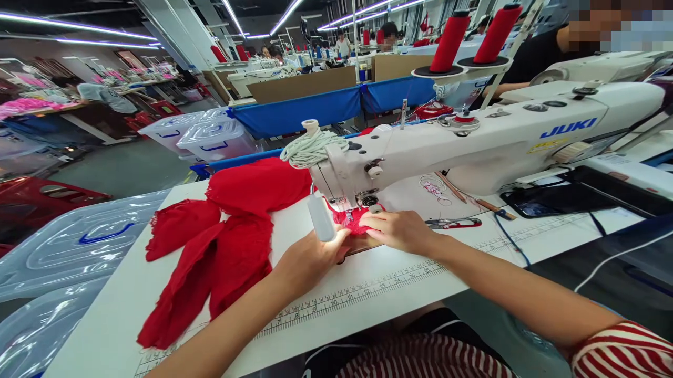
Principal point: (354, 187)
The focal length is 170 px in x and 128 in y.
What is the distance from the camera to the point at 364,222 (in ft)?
0.952

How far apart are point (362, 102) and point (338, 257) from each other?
6.033ft

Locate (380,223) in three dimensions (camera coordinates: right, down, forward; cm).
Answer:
(4.0, 7.5, 26.2)

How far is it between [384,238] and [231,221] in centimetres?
30.3

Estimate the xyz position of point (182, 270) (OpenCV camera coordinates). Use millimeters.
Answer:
(-267, 170, 259)

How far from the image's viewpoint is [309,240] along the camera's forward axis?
236mm

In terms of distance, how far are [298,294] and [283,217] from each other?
0.680ft

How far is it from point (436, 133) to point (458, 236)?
250mm

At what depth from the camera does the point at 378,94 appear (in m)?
1.560

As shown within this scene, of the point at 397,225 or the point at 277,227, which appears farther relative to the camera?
the point at 277,227

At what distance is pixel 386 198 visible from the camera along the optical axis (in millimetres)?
399

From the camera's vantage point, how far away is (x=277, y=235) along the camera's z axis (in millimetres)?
348

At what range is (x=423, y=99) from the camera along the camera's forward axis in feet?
6.566

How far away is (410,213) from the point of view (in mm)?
281

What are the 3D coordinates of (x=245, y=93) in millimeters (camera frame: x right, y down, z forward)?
(-994, -1137, 1514)

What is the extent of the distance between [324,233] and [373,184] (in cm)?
10.6

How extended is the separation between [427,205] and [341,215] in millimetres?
190

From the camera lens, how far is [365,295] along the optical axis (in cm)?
24.8

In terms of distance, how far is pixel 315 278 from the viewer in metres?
0.217

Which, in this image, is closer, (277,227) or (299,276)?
(299,276)
